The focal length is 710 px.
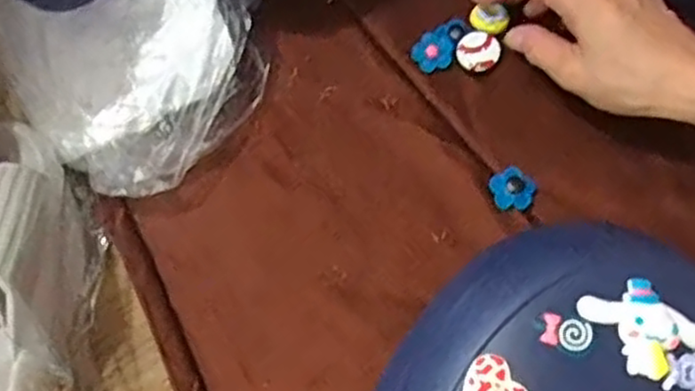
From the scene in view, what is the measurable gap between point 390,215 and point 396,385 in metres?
0.118

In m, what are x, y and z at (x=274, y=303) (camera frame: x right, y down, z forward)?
(-0.043, 0.063, 0.412)

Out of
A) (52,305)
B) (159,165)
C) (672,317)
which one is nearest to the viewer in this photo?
(672,317)

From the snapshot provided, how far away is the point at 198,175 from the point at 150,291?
78mm

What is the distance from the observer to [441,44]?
1.465 ft

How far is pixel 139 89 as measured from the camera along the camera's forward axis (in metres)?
0.433

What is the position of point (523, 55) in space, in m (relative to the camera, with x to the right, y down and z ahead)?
(0.107, -0.085, 0.433)

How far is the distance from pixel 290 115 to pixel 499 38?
14.1 centimetres

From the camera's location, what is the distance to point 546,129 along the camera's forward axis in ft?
1.384

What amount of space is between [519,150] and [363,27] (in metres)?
0.134

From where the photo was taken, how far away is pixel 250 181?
0.438 m

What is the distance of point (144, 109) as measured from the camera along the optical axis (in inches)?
16.90

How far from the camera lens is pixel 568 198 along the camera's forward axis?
0.408m

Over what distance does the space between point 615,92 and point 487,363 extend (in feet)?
0.547

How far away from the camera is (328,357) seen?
39.4 cm

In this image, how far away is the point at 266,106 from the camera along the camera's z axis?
1.489ft

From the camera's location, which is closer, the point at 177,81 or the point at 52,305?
the point at 52,305

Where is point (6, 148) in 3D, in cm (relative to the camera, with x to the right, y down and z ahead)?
(-20.0, -2.7, 41.6)

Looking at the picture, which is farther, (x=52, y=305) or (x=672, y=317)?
(x=52, y=305)

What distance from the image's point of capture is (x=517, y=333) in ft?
0.990

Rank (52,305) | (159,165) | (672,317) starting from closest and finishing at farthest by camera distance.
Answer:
(672,317)
(52,305)
(159,165)

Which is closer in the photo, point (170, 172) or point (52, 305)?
point (52, 305)

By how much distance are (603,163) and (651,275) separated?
109 millimetres
